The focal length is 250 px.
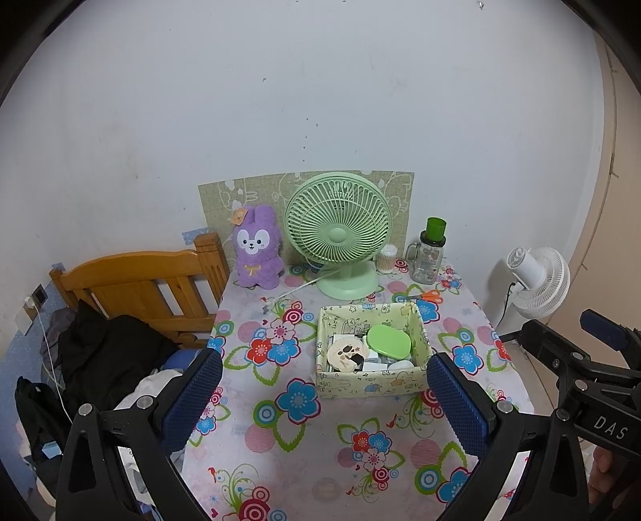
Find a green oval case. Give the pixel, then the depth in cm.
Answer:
(389, 340), 45.8 cm

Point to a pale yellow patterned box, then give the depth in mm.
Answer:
(370, 384), 375 mm

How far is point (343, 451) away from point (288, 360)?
0.222 meters

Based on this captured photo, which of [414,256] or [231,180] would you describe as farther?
[414,256]

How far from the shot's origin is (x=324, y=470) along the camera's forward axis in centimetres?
31.2

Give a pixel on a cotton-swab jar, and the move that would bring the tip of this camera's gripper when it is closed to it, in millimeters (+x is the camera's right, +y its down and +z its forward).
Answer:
(388,258), offset (184, -94, 545)

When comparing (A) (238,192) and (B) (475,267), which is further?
(B) (475,267)

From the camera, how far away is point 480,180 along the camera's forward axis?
61.3 cm

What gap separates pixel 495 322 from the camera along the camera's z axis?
2.654 ft

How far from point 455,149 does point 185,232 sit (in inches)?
32.72

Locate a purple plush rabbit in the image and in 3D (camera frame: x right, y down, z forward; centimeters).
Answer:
(256,248), at (-17.0, -8.0, 61.2)

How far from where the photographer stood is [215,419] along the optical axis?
1.242ft

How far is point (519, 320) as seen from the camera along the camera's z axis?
45.22 inches

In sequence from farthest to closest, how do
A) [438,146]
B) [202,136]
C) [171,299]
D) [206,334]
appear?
[206,334]
[171,299]
[438,146]
[202,136]

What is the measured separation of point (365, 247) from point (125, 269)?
790mm

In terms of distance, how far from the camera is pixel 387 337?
0.463m

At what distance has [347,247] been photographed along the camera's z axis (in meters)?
0.486

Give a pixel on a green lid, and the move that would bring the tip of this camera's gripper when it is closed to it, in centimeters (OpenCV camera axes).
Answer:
[436, 229], offset (28.5, -16.1, 43.3)

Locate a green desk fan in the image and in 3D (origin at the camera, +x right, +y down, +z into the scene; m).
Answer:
(338, 232), at (0.030, -0.089, 0.460)

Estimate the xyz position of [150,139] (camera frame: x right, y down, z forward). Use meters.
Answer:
(-0.464, -0.379, 0.460)

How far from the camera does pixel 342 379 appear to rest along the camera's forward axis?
0.367 m

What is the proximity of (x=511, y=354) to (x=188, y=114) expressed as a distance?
1942mm

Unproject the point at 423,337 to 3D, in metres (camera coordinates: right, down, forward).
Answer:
(0.180, 0.104, 0.409)
